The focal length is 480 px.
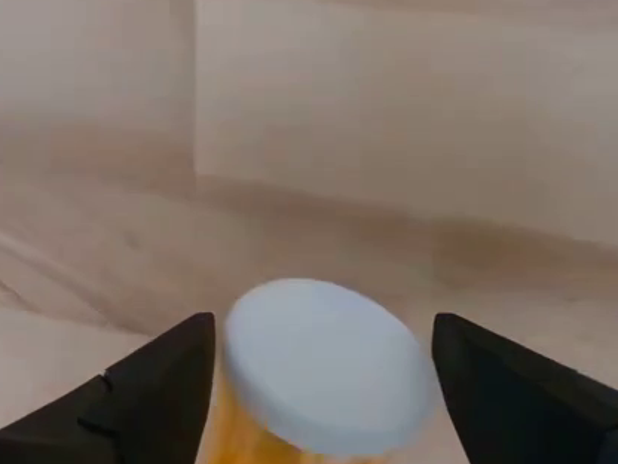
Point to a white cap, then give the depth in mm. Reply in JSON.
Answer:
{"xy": [324, 366], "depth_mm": 104}

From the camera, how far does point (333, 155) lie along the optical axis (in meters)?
0.111

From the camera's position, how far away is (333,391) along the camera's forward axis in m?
0.103

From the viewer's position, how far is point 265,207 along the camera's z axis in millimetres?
118

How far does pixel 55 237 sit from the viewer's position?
0.133 m

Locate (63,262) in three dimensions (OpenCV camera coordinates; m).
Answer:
(-0.071, 0.009, 0.136)

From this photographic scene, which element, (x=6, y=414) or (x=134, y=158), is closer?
(x=134, y=158)

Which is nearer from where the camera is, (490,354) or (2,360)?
(490,354)

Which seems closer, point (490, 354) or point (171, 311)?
point (490, 354)

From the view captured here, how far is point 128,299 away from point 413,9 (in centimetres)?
10.4

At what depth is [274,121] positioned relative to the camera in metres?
0.110

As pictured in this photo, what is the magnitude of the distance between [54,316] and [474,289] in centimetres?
12.2

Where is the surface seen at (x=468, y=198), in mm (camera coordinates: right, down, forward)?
(35, -7, 109)

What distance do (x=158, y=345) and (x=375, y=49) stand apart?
0.237 feet

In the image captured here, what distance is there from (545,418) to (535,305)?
50 millimetres

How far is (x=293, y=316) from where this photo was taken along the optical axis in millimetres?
109

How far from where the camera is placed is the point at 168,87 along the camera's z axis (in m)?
0.111

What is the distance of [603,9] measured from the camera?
0.092m
